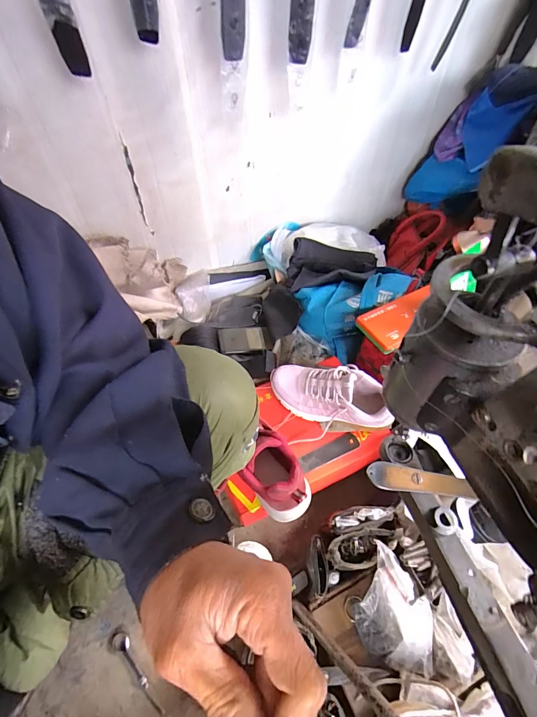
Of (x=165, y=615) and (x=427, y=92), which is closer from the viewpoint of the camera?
(x=165, y=615)

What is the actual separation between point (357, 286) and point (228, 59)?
0.413 meters

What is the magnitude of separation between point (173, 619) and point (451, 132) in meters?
0.931

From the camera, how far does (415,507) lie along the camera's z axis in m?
0.276

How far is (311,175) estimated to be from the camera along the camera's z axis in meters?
0.797

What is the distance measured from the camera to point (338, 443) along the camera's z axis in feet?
2.048

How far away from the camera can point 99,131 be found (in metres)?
0.519

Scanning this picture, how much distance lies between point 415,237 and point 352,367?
475 millimetres

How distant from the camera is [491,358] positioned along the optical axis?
0.591 ft

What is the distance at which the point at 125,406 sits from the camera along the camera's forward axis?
0.257m

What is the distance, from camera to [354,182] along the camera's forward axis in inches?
32.82

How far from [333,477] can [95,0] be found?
0.734 meters

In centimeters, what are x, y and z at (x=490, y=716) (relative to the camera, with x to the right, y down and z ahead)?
(25.0, 40.4, 39.4)

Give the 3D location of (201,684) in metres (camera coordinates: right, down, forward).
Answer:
(-0.033, 0.159, 0.170)

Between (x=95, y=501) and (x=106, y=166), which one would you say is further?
(x=106, y=166)

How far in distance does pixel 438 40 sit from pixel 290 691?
34.26 inches

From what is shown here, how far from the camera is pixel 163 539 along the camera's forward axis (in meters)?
0.216

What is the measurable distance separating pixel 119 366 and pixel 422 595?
1.691 feet

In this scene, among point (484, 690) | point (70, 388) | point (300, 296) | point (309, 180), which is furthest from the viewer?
point (309, 180)

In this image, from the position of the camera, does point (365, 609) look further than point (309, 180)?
No

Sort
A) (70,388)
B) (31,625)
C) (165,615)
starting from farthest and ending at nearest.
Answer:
(31,625) → (70,388) → (165,615)

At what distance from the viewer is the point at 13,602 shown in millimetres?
366

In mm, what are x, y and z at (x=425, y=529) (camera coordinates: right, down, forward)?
(120, 131, 267)
